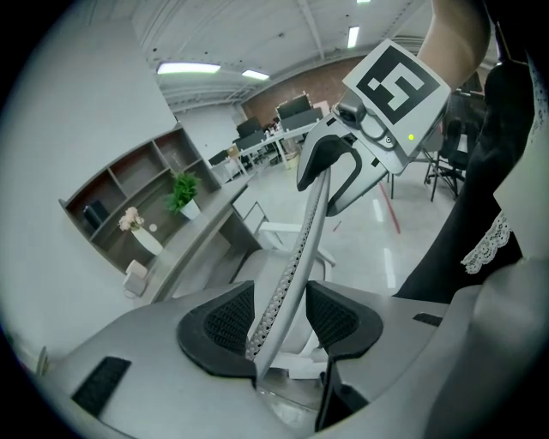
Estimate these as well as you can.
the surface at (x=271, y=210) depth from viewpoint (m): 1.87
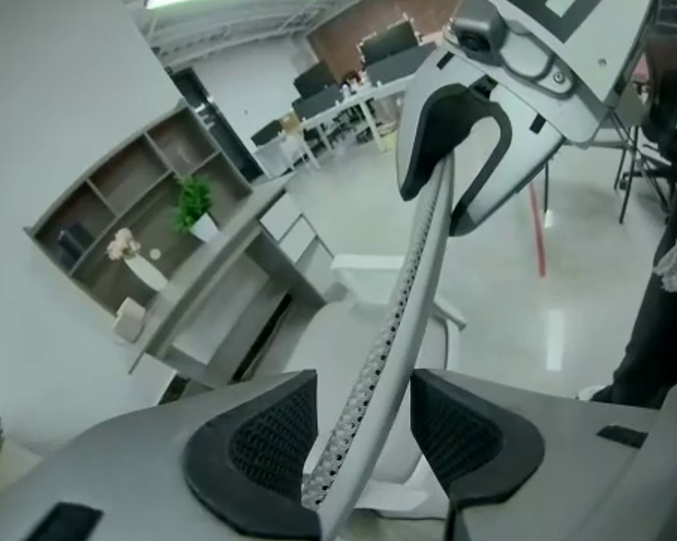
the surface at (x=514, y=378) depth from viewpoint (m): 0.63
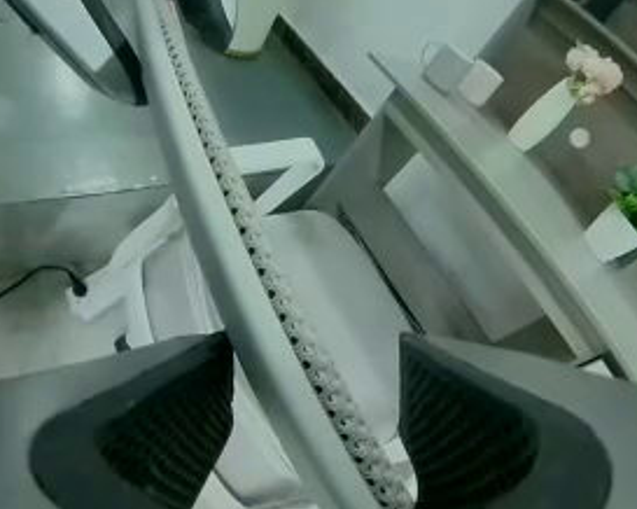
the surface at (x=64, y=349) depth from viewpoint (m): 0.73
